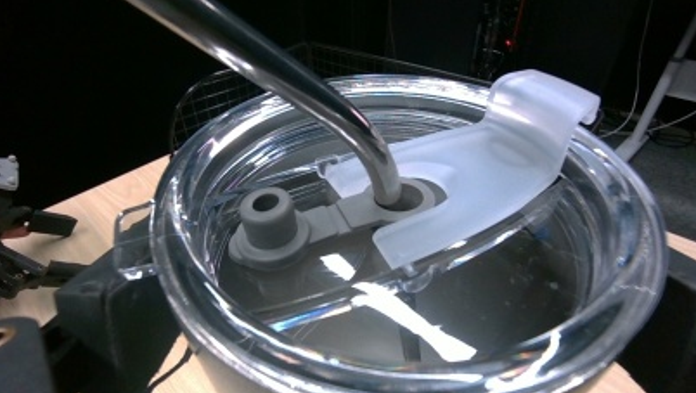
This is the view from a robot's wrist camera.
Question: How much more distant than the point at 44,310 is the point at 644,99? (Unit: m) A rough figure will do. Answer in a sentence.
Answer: The range offset of the point at 644,99 beyond the point at 44,310 is 1.4 meters.

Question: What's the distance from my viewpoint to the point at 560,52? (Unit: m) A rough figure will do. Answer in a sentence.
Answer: Along the camera's viewing axis, the point at 560,52 is 1.7 meters out.

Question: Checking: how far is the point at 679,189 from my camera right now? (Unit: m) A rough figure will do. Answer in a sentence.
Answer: In this image, the depth of the point at 679,189 is roughly 1.5 meters.

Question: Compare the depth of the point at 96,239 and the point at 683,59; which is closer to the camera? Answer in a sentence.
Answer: Of the point at 683,59 and the point at 96,239, the one nearer the lens is the point at 96,239.

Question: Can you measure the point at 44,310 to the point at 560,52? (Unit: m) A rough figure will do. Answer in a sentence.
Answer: Going straight from the point at 44,310 to the point at 560,52 covers 2.0 meters.

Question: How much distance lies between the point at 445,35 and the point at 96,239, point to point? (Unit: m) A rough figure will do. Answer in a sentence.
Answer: The point at 445,35 and the point at 96,239 are 1.6 meters apart.

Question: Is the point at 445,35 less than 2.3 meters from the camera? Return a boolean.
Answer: True

